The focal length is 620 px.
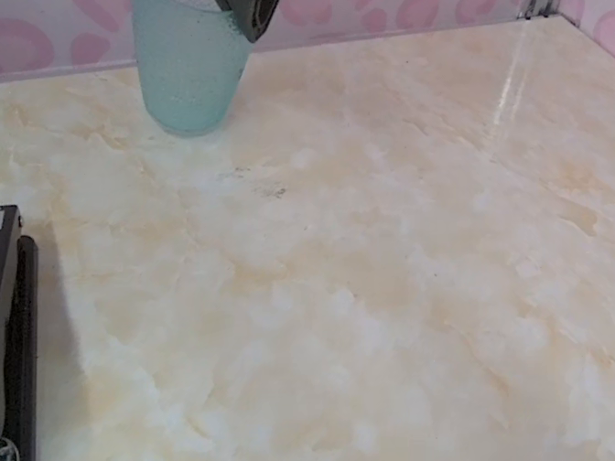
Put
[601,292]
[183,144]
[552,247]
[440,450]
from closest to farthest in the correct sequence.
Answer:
[440,450] → [601,292] → [552,247] → [183,144]

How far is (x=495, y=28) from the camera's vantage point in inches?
25.14

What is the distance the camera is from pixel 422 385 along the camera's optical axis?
13.14 inches

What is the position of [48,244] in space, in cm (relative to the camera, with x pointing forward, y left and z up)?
(38.4, 14.5, -0.7)

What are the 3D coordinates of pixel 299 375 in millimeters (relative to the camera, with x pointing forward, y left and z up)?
(335, 1, -72)

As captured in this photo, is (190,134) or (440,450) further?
(190,134)

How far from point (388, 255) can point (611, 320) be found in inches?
5.94

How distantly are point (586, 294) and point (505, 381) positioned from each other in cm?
9.7

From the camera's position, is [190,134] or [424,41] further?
[424,41]

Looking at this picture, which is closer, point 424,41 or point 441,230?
point 441,230

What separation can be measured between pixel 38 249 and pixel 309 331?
16.2cm

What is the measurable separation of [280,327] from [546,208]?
8.88 inches

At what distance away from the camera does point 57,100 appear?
479 mm

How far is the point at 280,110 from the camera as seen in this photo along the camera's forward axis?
19.57 inches

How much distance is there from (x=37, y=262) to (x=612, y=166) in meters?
0.429

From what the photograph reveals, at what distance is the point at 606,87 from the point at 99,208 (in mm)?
476

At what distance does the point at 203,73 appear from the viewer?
0.410 meters

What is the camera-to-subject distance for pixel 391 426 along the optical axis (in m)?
0.316

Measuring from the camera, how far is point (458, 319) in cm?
36.7

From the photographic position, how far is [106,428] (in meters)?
0.309

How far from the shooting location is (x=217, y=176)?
0.436 meters

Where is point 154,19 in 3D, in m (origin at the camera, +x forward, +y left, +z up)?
(0.386, 0.088, 0.118)

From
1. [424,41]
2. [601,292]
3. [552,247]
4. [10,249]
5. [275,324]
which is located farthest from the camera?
[424,41]
